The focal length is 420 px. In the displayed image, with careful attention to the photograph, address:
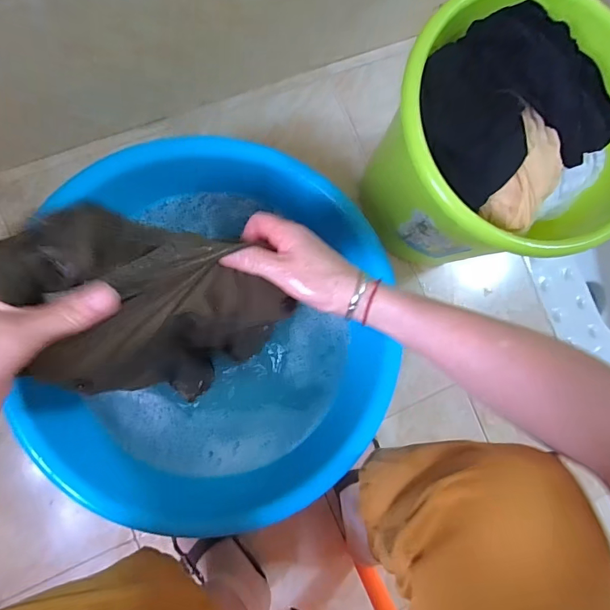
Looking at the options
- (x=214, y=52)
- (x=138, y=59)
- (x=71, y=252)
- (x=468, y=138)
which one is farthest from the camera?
(x=214, y=52)

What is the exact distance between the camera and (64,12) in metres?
0.444

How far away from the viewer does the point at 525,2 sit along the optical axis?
492mm

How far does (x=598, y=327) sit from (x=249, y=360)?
26.06 inches

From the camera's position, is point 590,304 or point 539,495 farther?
point 590,304

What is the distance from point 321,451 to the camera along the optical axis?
2.068ft

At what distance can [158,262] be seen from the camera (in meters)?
0.314

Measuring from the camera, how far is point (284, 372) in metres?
0.632

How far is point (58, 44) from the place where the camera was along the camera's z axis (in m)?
0.478

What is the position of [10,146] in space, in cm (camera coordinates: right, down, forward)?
(-43.8, -23.4, 62.2)

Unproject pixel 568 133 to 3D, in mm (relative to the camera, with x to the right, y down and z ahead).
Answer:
(297, -193, 475)

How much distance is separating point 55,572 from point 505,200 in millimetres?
818

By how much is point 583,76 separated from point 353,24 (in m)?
0.367

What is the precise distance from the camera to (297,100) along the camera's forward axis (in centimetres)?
74.4

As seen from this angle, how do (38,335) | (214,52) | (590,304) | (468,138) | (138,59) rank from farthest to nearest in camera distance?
(590,304), (214,52), (138,59), (468,138), (38,335)

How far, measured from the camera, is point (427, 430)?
726 mm

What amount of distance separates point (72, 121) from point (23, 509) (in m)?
0.591

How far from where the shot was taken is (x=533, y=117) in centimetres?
47.8

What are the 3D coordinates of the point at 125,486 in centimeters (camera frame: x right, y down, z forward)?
(-23.8, 24.1, 55.1)

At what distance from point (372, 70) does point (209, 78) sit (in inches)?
12.77

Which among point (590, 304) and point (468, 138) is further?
point (590, 304)

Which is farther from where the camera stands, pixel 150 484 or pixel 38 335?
pixel 150 484

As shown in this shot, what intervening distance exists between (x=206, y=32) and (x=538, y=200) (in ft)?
1.581
